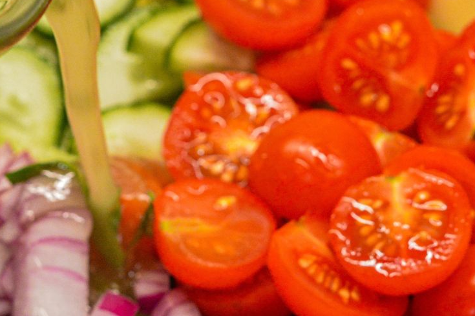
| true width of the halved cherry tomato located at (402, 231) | 2.6 cm. |
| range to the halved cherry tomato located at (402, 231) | 24.3 cm. |
